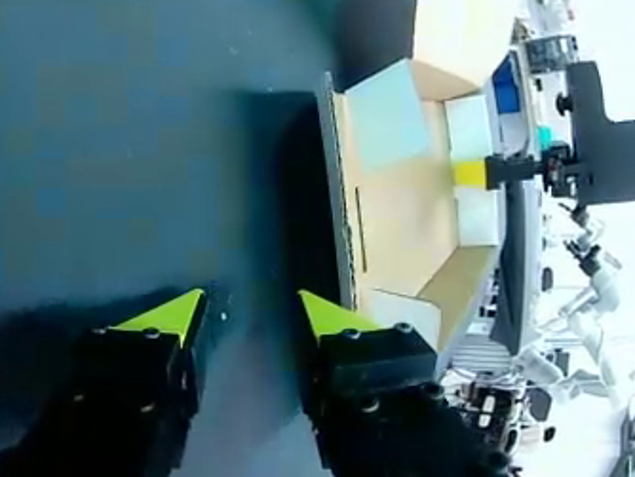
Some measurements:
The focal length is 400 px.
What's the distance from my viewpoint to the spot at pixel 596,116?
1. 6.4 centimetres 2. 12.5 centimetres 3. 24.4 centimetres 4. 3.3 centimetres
3

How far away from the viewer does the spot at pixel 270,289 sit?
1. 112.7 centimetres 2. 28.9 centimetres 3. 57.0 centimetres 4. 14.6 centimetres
4

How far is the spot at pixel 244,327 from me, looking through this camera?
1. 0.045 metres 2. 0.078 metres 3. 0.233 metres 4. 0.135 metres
4

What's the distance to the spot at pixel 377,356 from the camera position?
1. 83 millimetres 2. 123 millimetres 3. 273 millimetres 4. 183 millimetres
1

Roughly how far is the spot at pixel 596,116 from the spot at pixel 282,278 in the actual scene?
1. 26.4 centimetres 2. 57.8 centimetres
1

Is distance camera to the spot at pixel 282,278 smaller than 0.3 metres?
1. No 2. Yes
2

